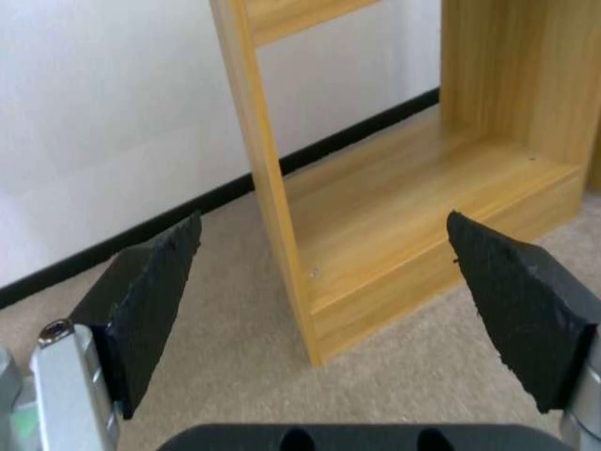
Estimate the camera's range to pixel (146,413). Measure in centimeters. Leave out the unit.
48.6

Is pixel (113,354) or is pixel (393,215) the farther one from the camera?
pixel (393,215)

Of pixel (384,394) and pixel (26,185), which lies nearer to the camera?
pixel (384,394)

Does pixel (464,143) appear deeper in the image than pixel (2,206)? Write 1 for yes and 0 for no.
0

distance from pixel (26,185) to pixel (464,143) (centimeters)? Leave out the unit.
111.3

